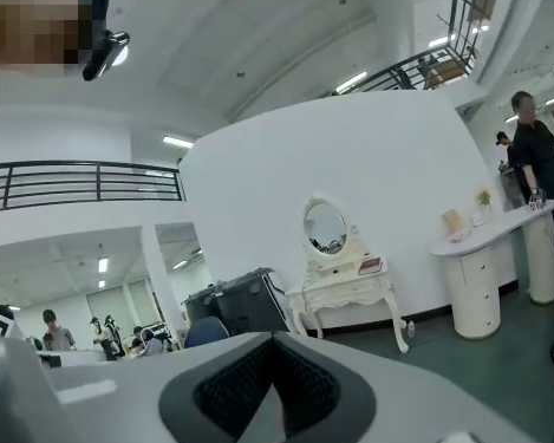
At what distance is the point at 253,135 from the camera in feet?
7.643

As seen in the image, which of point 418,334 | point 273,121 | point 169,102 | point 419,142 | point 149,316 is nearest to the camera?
point 418,334

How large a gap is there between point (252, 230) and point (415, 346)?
7.142 feet

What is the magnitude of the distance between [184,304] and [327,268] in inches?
74.43

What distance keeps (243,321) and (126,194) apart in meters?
2.848

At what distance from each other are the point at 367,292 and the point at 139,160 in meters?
5.902

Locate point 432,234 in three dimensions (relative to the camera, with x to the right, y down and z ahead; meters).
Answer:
(1.398, 0.078, 1.313)

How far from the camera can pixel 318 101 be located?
185.1 cm

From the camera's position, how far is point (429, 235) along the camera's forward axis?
4.371ft

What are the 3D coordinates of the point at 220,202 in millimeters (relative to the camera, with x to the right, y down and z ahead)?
(-860, -298, 2690)

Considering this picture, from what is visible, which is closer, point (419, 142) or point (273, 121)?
point (419, 142)

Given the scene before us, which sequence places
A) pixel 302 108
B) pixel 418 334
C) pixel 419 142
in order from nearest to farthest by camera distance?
pixel 418 334 < pixel 419 142 < pixel 302 108

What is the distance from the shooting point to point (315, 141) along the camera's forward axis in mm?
1887

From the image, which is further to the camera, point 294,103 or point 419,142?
point 294,103

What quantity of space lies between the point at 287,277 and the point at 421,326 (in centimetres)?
154.1

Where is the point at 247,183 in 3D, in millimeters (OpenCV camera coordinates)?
(-393, -510, 2396)

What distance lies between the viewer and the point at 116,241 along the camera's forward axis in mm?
2388

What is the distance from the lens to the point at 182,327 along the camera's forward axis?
2.170 metres

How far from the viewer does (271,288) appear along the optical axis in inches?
69.93

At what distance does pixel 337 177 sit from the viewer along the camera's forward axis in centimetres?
178.1

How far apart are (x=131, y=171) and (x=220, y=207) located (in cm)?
194.3

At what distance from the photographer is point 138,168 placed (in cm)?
282.8

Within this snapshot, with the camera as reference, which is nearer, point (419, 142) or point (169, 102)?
point (419, 142)
